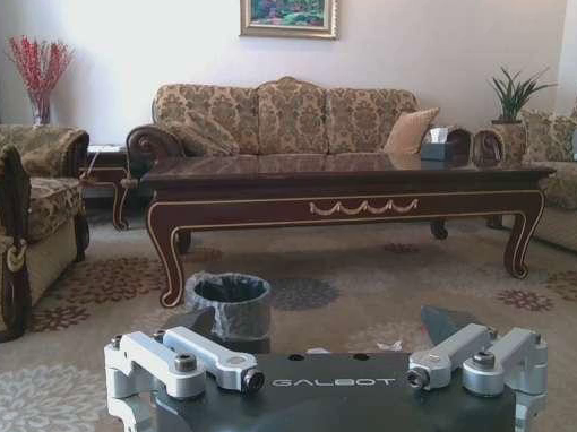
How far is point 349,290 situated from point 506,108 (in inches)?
112.22

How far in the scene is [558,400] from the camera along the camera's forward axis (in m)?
1.14

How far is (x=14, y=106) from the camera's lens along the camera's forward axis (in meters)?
3.37

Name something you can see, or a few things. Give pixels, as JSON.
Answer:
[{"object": "trash bin", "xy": [229, 303]}]

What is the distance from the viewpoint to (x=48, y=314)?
1674mm

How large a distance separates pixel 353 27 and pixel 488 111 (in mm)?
1489

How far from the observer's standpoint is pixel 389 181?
1.79 meters

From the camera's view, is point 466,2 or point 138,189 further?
point 466,2

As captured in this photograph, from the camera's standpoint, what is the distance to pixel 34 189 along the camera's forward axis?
167.0 cm

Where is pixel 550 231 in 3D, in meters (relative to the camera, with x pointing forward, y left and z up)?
(2.457, -1.467, -0.086)

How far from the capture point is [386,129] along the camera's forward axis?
11.702ft

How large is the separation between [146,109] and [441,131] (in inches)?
93.87

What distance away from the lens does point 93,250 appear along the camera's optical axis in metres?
2.47

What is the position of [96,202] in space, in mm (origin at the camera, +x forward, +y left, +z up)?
(3567, 1530, 103)

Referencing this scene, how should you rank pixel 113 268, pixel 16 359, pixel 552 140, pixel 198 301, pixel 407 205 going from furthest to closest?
1. pixel 552 140
2. pixel 113 268
3. pixel 407 205
4. pixel 16 359
5. pixel 198 301

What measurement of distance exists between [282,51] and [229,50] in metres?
0.43

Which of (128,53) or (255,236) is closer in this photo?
(255,236)

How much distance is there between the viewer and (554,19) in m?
4.03
